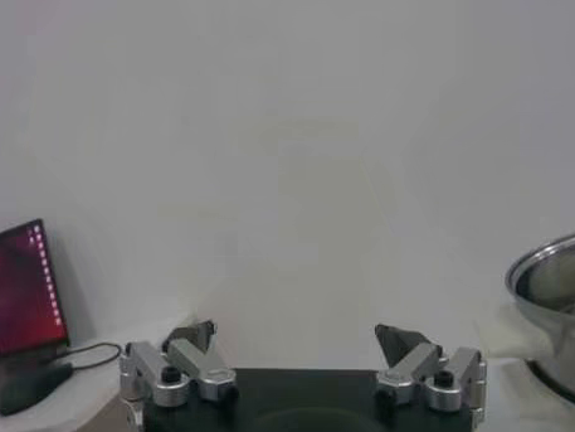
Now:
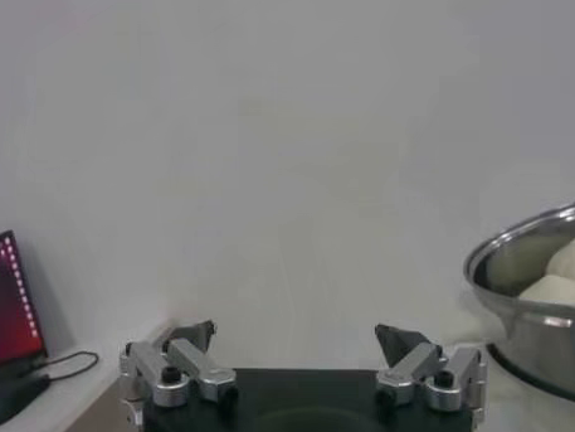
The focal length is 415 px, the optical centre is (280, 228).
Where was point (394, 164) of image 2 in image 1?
[428, 170]
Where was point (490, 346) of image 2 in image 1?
[531, 363]
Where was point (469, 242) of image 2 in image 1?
[502, 254]
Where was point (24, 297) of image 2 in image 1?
[50, 286]
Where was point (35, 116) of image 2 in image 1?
[71, 107]
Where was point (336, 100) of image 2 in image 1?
[372, 103]
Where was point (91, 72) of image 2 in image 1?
[127, 66]
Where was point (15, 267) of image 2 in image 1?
[43, 255]
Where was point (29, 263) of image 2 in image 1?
[57, 252]
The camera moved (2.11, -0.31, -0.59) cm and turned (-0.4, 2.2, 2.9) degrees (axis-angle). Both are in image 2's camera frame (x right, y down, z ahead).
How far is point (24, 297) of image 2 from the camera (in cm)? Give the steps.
Same point in image 1: (50, 286)
Lens distortion: small
Corrected for the turn = (50, 286) rotated by (0.4, -2.2, -2.9) degrees = (32, 297)
Disparity in x = 32 − 24 = 8 px, too small to triangulate
Depth ≈ 79.1 cm
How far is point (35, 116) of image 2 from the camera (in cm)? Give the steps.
Same point in image 1: (71, 107)
Lens distortion: small
Corrected for the turn = (71, 107) rotated by (0.4, -2.2, -2.9) degrees = (44, 113)
Disparity in x = 44 − 35 = 9 px, too small to triangulate
Depth ≈ 76.6 cm
